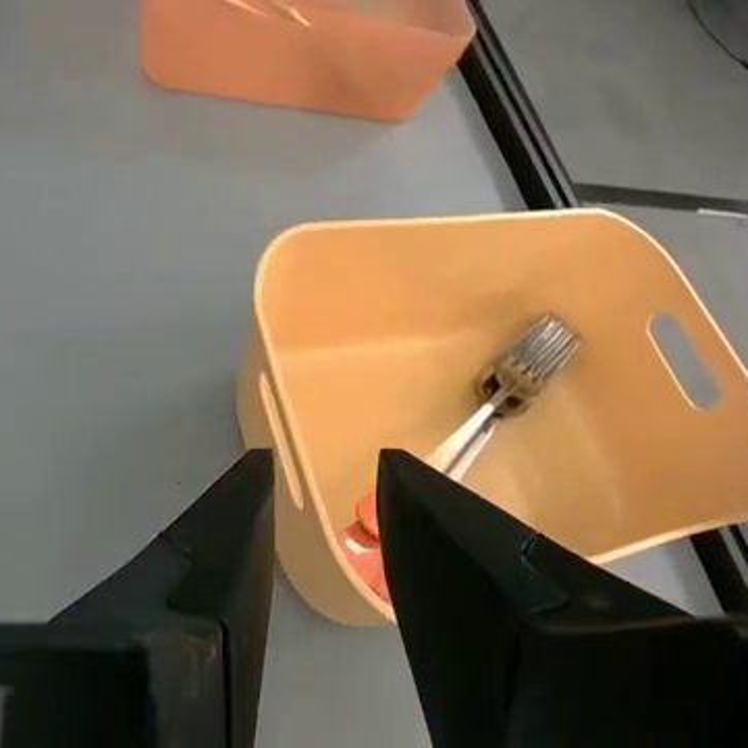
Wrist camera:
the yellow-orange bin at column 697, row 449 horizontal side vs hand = right
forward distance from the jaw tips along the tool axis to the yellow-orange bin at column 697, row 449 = 6.4 inches
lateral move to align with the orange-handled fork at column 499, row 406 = right 3.7 inches
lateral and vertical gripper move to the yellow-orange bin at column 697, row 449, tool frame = right 6.7 inches, then down 3.0 inches
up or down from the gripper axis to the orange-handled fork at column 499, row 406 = down
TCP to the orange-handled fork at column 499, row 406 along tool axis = 7.7 inches
